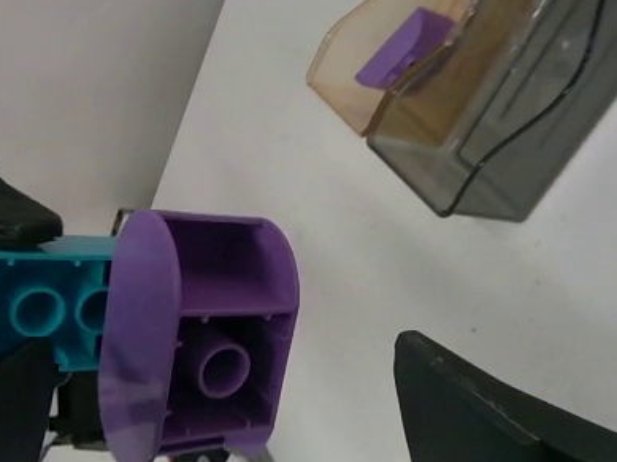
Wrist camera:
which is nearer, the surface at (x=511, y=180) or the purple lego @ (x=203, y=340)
the purple lego @ (x=203, y=340)
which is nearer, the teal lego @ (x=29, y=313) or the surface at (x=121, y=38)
the teal lego @ (x=29, y=313)
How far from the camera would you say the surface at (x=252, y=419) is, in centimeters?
15.0 cm
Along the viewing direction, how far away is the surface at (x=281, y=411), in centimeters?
51.2 cm
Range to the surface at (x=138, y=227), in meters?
0.140 m
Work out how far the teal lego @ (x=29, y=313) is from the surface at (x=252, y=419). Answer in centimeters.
6.0 cm
